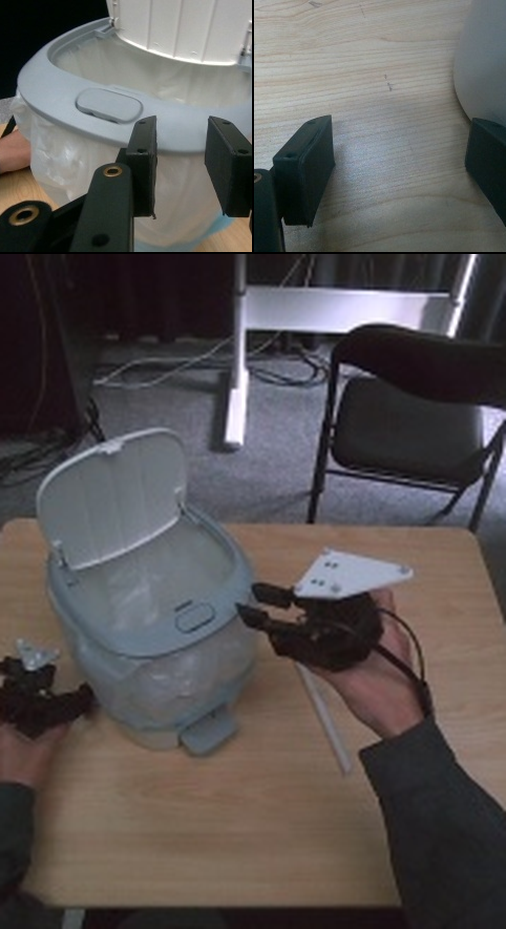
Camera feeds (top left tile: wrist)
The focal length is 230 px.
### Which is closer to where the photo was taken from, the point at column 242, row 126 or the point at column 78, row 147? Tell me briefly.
The point at column 242, row 126, by the look of it.

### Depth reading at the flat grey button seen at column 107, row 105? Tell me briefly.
I'd say 139 millimetres.

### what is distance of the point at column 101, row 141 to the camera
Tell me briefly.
Depth: 130 millimetres.

